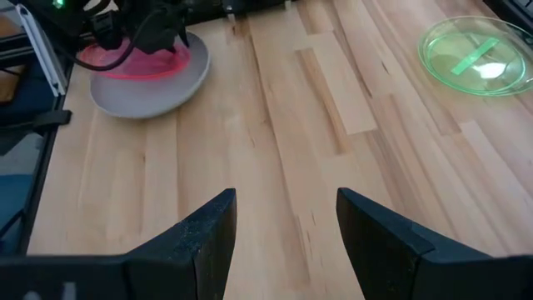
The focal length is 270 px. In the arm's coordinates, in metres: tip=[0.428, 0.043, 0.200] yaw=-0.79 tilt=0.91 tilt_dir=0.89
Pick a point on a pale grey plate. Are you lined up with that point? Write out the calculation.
Pale grey plate: at (132, 99)
Where the gripper would land if it went straight down: (301, 271)
Gap right in the picture ≈ -0.253 m
Gap up in the picture ≈ 0.255 m
Picture right, in the arm's axes = (cos(yaw), sin(yaw)) = (cos(-0.79), sin(-0.79)) = (0.704, -0.710)
Picture up, in the arm's axes = (-sin(yaw), cos(yaw)) = (0.710, 0.704)
Move = gap right × picture right + gap up × picture up = -0.253 × (0.704, -0.710) + 0.255 × (0.710, 0.704) = (0.003, 0.359) m
Target = tip + move = (0.428, 0.043) + (0.003, 0.359) = (0.431, 0.402) m
Length of the move = √(0.003² + 0.359²) = 0.359 m
Lined up (within 0.02 m)? 0.359 ≥ 0.02, so no
